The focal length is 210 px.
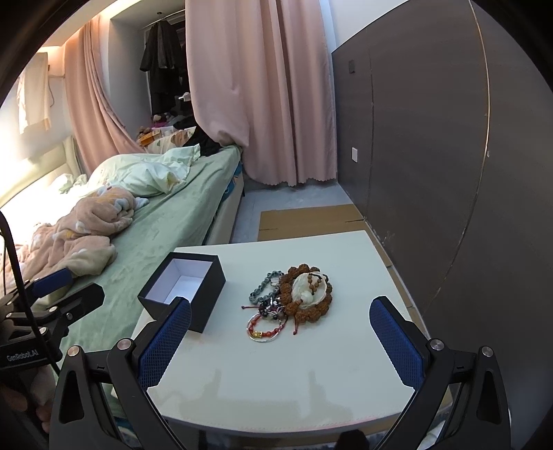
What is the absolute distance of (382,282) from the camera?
0.316 m

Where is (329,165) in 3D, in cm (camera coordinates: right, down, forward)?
(41.2, -59.9, 165.9)

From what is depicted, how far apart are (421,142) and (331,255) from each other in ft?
1.901

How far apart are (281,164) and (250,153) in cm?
26.9

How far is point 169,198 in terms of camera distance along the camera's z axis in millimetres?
756

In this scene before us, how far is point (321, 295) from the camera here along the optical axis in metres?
0.287

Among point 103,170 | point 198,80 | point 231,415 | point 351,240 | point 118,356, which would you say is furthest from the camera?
point 103,170

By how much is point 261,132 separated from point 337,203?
0.784 m

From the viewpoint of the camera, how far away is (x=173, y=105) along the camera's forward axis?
1.839m

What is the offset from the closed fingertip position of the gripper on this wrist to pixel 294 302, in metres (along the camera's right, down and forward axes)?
(0.020, 0.051, 0.156)

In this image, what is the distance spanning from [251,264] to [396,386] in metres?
0.317

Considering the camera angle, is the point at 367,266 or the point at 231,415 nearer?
the point at 231,415

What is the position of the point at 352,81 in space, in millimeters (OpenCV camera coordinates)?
(458, -979, 1006)

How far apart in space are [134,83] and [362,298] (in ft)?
9.042

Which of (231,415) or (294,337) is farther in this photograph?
(294,337)

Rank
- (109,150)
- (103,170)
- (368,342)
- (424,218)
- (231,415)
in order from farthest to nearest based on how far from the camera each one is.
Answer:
1. (109,150)
2. (103,170)
3. (424,218)
4. (368,342)
5. (231,415)

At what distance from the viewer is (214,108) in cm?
127.8

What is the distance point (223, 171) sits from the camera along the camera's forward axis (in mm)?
1058

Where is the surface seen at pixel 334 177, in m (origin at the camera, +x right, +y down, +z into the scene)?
(0.465, -0.516, 1.711)

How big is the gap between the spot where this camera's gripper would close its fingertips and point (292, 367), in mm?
158

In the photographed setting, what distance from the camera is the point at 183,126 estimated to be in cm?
166.6

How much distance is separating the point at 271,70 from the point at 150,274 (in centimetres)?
154.2

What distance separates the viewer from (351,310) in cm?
28.5

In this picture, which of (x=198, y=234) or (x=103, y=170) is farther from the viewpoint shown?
(x=103, y=170)

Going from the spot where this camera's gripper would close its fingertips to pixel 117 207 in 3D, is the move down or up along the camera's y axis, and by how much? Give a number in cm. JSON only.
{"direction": "up", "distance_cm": 13.7}

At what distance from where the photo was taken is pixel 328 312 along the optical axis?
0.291 meters

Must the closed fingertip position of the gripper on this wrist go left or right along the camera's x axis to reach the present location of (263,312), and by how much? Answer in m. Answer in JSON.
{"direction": "left", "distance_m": 0.024}
